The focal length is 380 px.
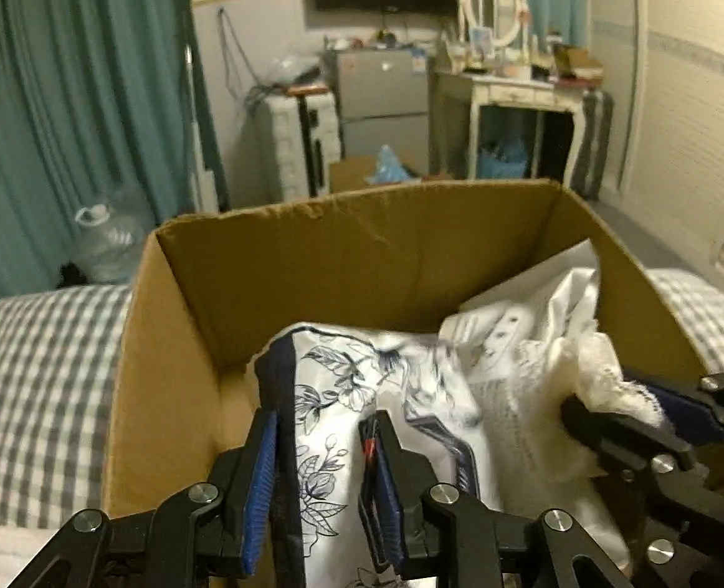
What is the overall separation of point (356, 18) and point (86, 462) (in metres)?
1.946

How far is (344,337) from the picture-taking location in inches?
5.29

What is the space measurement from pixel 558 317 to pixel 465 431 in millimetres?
69

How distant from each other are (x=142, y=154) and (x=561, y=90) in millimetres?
2088

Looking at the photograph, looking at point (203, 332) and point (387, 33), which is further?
point (387, 33)

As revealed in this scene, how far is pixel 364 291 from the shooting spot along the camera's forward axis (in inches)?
7.88

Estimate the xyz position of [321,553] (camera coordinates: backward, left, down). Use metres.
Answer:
(-0.096, 0.010, 0.078)

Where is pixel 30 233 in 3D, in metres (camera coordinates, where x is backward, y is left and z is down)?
(-1.193, 1.414, -0.304)

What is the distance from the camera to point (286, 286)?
7.26 inches

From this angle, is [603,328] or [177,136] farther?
[177,136]

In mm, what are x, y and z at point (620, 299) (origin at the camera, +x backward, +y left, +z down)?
(-155, -126, 0)

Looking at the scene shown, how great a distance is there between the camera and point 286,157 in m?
1.420

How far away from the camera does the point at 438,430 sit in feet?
0.424

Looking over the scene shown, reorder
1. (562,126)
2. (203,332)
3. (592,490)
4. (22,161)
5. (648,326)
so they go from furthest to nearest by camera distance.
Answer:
(562,126)
(22,161)
(203,332)
(648,326)
(592,490)

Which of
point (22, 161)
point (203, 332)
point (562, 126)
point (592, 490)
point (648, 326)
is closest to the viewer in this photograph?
point (592, 490)

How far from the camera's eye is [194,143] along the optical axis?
5.252 feet

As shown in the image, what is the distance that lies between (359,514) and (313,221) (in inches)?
4.73

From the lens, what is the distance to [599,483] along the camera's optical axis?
0.333 ft

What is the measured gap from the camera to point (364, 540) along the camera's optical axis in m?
0.100

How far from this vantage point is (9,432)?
16.9cm

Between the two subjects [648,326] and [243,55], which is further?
[243,55]

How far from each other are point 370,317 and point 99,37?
1951mm
